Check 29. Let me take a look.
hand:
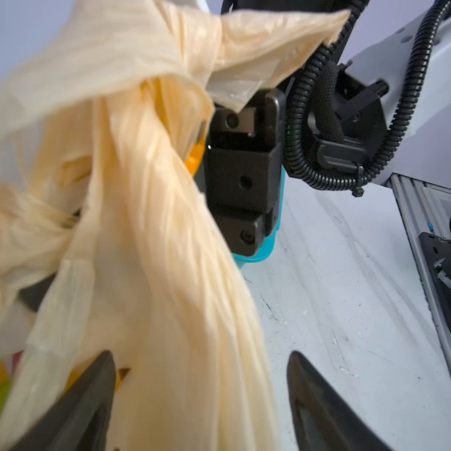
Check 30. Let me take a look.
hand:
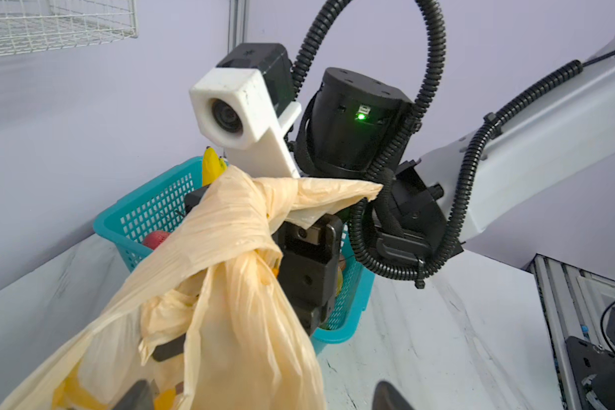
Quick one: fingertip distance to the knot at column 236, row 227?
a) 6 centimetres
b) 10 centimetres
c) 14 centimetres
a
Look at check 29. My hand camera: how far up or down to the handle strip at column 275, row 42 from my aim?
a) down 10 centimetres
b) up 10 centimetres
b
